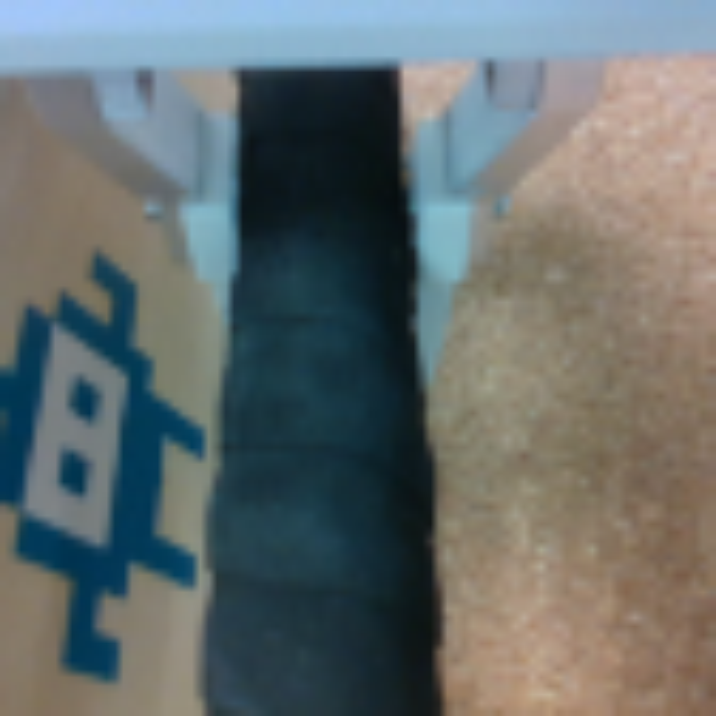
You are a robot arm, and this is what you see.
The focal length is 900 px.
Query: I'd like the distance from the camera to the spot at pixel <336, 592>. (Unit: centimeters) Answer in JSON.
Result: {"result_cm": 12.0}
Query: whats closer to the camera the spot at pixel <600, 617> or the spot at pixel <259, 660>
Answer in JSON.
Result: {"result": "spot at pixel <259, 660>"}
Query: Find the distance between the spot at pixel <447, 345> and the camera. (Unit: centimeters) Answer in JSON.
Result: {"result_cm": 28.8}
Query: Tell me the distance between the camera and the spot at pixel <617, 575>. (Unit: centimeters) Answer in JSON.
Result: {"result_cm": 23.7}
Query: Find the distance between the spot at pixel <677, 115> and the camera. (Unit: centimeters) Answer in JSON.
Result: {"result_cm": 29.4}
